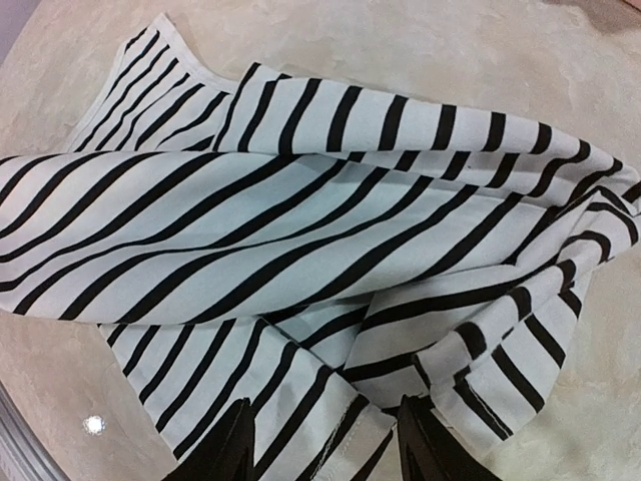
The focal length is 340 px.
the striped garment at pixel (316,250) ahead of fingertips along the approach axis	4.8 cm
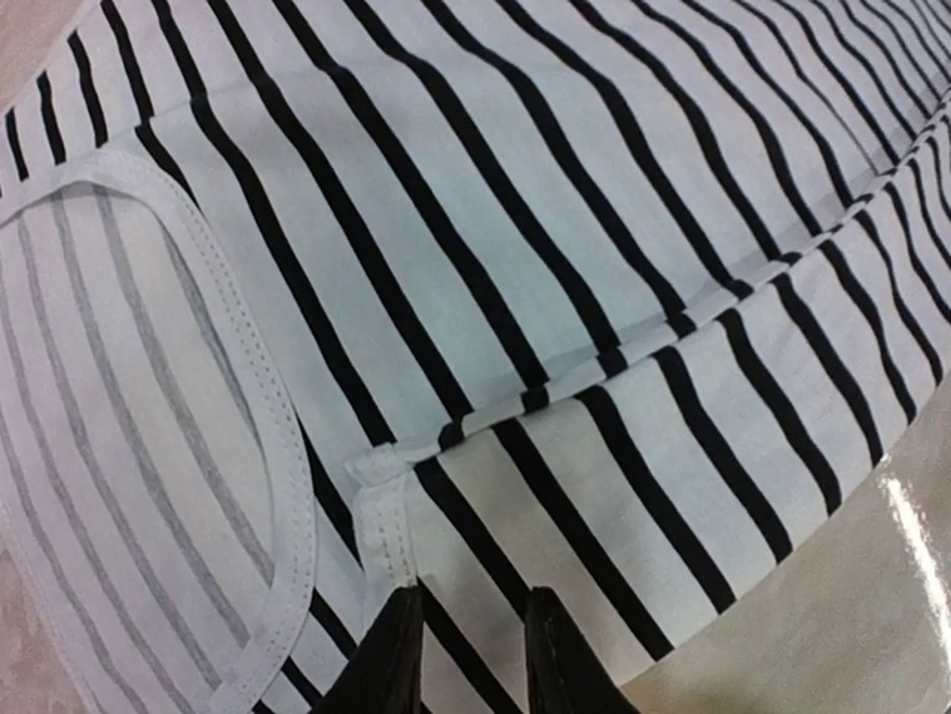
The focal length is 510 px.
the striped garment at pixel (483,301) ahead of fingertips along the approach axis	4.8 cm
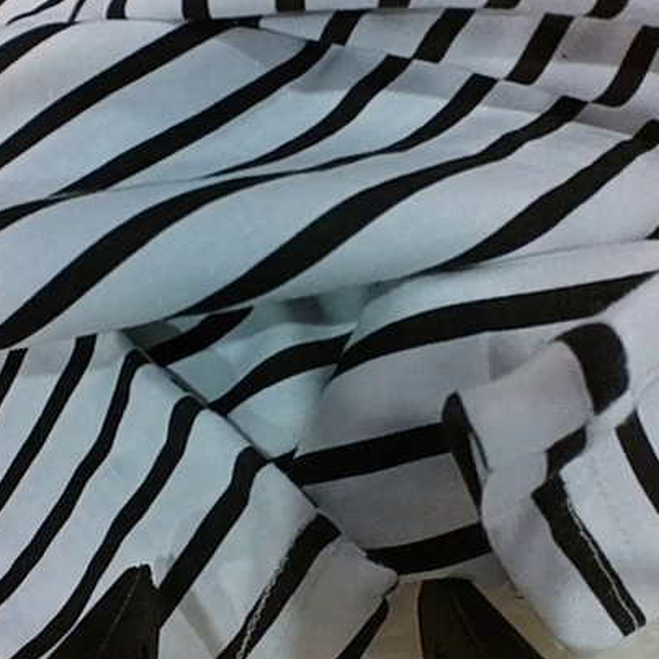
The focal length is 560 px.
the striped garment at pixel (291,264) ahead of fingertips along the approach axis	2.4 cm
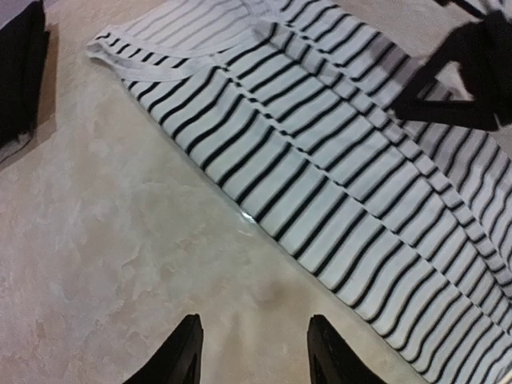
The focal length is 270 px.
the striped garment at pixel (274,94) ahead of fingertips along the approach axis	17.0 cm
